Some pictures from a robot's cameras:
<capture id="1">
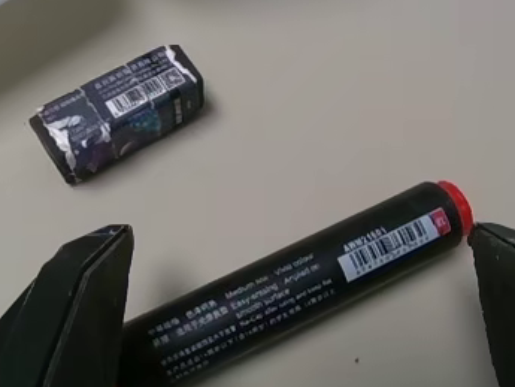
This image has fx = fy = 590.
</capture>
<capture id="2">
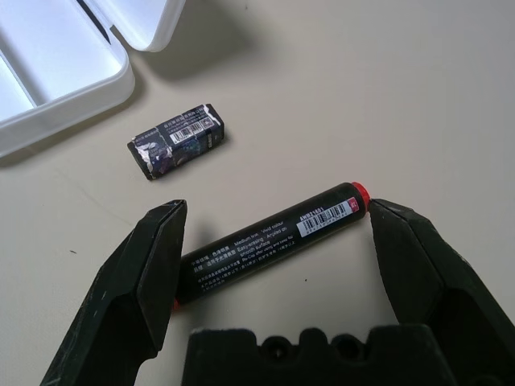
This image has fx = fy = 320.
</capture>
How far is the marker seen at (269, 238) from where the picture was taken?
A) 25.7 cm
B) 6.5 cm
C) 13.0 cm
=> C)
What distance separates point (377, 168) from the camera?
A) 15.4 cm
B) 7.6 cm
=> A)
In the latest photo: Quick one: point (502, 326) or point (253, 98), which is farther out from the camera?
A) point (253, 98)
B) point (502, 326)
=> A)
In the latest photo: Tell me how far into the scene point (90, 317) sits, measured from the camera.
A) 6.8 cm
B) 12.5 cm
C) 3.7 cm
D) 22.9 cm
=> A)
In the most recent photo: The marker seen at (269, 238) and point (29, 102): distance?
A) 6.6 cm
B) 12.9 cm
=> B)
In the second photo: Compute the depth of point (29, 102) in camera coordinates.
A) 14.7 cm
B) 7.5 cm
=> A)
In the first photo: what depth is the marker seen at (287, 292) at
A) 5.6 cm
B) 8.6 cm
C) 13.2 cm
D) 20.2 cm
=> C)
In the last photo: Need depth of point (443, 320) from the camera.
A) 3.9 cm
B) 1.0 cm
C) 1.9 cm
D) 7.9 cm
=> D)
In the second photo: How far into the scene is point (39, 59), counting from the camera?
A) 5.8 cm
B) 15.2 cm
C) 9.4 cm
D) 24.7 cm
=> B)
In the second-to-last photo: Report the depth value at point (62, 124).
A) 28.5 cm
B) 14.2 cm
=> B)
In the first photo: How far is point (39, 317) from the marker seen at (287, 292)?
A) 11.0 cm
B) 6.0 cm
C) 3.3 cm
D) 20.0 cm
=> B)
